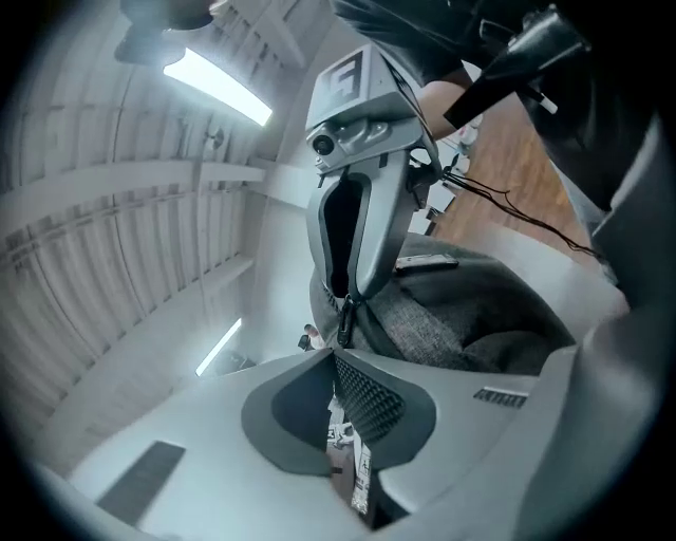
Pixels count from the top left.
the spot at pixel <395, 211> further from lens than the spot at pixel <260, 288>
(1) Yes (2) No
2
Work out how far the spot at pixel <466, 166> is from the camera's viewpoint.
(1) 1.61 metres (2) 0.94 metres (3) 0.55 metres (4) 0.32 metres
1
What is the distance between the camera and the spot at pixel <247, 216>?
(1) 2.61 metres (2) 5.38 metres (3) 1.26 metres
1
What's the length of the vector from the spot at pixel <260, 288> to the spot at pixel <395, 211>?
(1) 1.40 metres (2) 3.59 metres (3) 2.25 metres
2
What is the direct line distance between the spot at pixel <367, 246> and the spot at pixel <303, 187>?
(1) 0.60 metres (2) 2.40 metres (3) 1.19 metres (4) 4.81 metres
2
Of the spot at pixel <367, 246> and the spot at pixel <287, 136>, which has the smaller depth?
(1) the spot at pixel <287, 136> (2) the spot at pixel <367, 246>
2
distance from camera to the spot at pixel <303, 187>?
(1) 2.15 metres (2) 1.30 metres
1
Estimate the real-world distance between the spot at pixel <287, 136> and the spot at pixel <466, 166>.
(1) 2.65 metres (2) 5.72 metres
1
